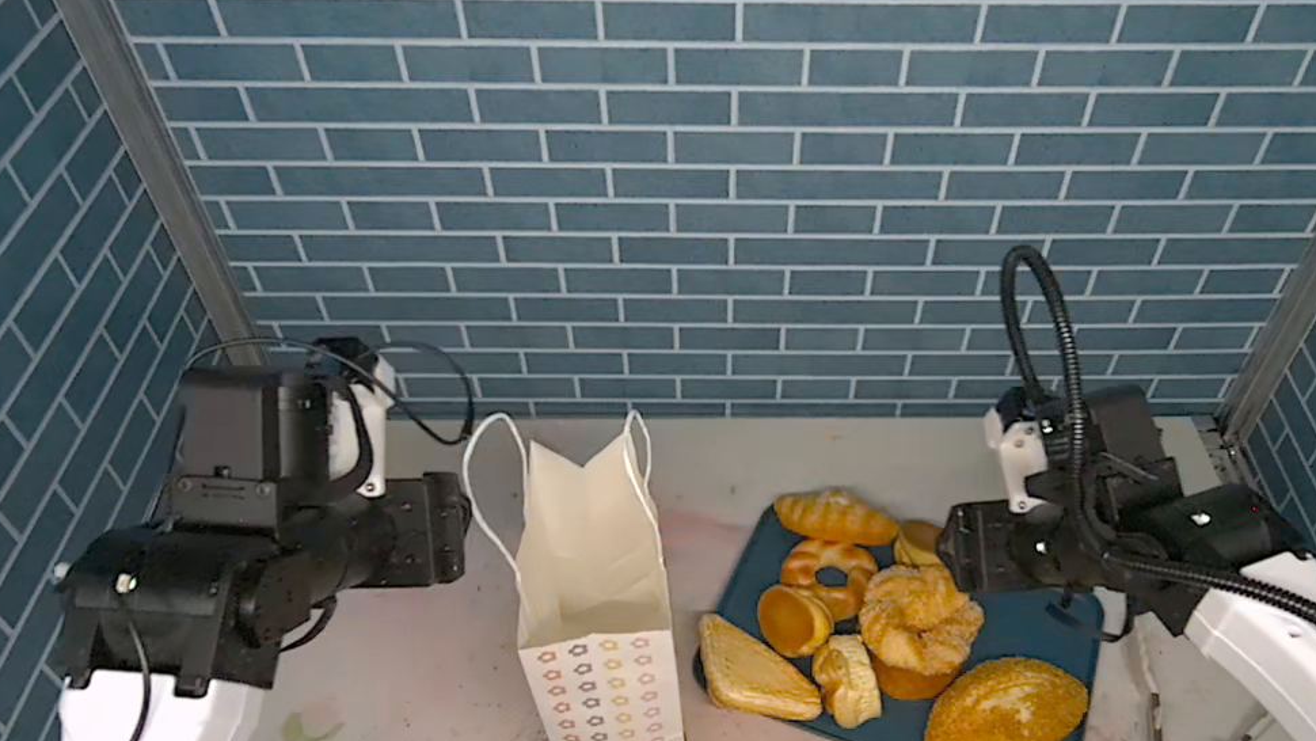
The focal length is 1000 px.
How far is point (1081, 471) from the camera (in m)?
0.599
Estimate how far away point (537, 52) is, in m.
0.933
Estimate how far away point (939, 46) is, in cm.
92.6
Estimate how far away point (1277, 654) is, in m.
0.500
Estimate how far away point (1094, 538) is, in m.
0.579
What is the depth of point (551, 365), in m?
1.239
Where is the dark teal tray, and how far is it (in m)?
(1068, 639), 1.033 m
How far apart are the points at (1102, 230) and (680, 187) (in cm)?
46.0
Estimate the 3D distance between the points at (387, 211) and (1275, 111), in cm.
90.8
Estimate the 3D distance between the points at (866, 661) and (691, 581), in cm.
23.2
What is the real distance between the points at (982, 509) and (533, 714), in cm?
37.7
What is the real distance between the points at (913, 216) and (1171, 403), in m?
0.454
